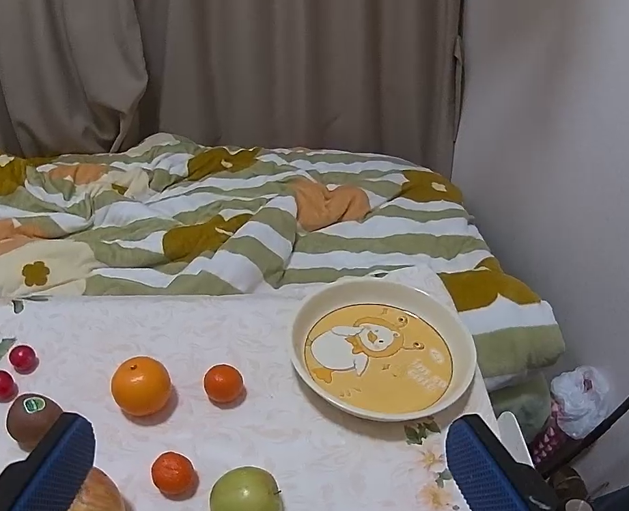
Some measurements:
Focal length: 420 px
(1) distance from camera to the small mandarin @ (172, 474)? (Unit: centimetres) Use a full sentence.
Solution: The range from the camera to the small mandarin @ (172, 474) is 28.6 centimetres.
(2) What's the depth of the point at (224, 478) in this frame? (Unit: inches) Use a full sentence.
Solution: The point at (224, 478) has a depth from the camera of 10.9 inches.
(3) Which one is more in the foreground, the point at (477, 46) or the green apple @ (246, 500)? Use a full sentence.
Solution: Between the point at (477, 46) and the green apple @ (246, 500), the one closer to the camera is the green apple @ (246, 500).
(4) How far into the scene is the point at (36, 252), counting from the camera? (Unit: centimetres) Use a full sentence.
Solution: From where the picture was taken, the point at (36, 252) is about 80.8 centimetres away.
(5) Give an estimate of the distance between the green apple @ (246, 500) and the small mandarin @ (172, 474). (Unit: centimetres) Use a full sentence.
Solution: Between the green apple @ (246, 500) and the small mandarin @ (172, 474), the distance is 7.0 centimetres.
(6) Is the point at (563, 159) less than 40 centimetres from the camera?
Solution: No.
